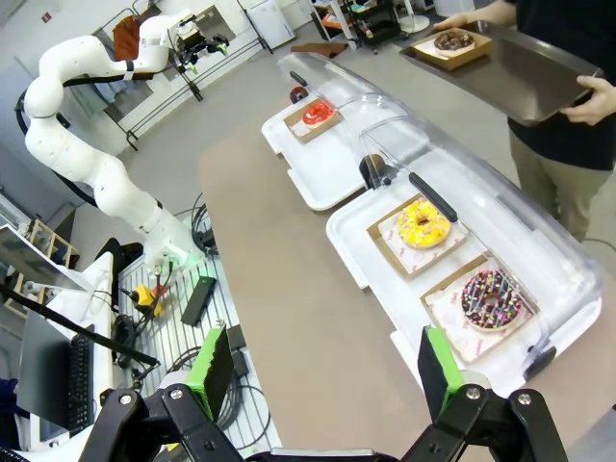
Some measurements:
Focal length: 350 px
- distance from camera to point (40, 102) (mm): 600
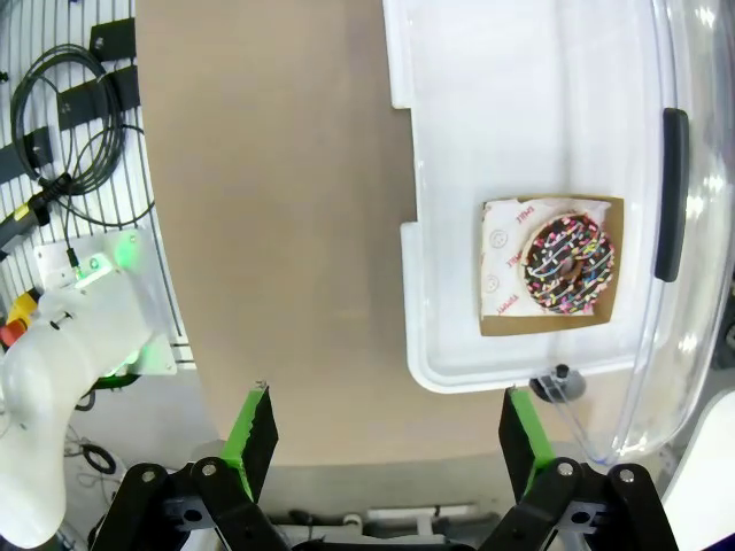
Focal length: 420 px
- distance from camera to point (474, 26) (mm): 304
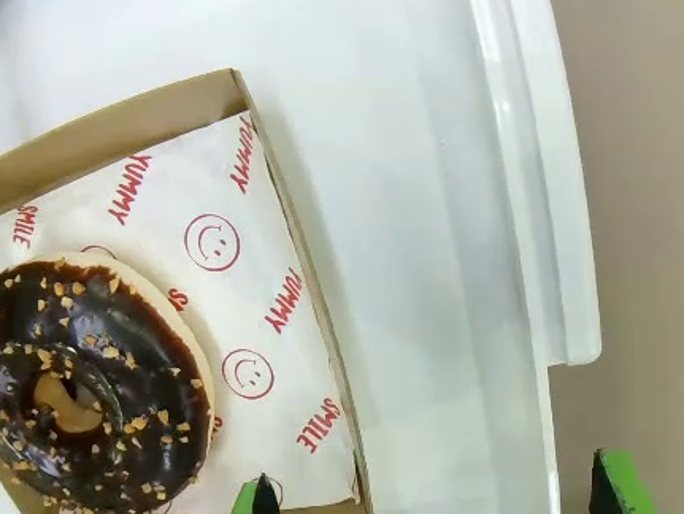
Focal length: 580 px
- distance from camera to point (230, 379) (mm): 185
